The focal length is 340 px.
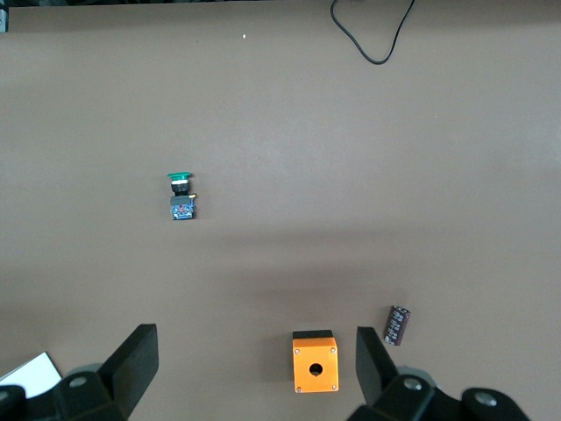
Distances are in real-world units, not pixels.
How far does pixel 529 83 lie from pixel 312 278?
498mm

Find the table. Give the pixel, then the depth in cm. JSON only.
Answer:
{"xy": [254, 373], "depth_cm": 61.9}

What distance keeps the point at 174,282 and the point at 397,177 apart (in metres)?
0.43

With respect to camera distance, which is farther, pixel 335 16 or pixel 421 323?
pixel 421 323

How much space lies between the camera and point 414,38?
0.57 m

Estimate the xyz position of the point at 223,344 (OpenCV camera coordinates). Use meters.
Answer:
(-0.107, 0.241, 0.615)

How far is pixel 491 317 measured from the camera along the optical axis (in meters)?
0.61

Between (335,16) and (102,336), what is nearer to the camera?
(335,16)

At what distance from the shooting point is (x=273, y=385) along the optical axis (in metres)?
0.62

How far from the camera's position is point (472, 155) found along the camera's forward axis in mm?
583

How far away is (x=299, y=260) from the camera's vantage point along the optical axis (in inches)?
23.66

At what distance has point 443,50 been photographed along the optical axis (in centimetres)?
56.9

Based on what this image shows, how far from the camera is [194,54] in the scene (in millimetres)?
573

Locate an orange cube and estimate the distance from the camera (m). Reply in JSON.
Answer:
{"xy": [315, 365], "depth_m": 0.564}

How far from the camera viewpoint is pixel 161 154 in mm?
588

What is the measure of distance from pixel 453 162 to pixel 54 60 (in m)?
0.71

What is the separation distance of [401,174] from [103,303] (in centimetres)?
58.0

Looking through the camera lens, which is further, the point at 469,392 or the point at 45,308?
the point at 45,308

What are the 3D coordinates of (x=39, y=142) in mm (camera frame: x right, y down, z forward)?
(-427, -121, 588)
